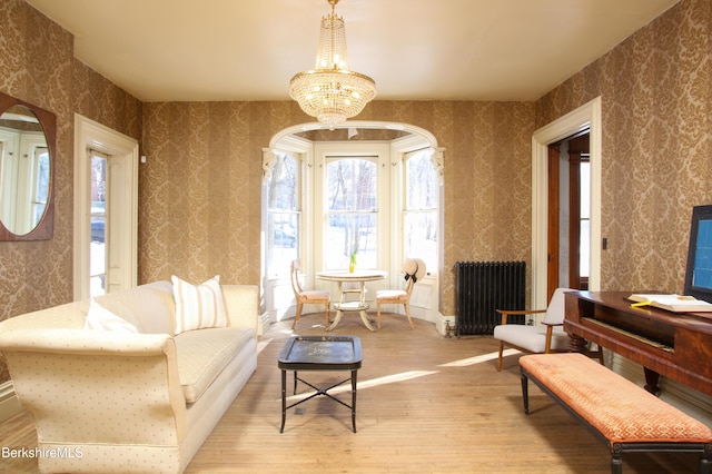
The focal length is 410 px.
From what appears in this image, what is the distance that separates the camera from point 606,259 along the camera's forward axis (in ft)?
12.1

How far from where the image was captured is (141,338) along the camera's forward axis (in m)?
1.86

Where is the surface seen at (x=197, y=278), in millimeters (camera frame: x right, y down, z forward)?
(-1988, 523, 5117)

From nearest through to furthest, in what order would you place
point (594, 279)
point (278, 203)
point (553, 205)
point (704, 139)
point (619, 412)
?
1. point (619, 412)
2. point (704, 139)
3. point (594, 279)
4. point (553, 205)
5. point (278, 203)

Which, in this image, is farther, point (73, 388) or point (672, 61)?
point (672, 61)

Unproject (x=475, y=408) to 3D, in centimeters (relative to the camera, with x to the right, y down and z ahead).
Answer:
(87, 125, 296)

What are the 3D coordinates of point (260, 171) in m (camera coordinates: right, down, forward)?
(-1.20, -0.82, 5.16)

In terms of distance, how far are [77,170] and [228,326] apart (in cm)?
195

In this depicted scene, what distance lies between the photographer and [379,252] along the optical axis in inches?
257

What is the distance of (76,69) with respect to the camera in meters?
3.87

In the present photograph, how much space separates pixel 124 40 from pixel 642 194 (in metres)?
4.55

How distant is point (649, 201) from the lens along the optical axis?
3184 millimetres

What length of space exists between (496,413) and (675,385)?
123 centimetres

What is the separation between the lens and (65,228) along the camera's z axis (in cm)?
347

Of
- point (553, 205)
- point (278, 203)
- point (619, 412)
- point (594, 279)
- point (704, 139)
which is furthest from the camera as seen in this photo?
point (278, 203)

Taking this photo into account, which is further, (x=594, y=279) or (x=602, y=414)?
(x=594, y=279)

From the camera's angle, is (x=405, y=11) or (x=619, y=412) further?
(x=405, y=11)

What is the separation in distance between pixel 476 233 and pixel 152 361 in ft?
13.5

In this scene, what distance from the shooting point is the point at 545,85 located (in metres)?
4.58

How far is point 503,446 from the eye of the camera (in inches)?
96.0

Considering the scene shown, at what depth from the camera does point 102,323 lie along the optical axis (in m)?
2.20

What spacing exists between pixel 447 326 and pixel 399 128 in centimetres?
259

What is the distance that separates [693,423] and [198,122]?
5.31m
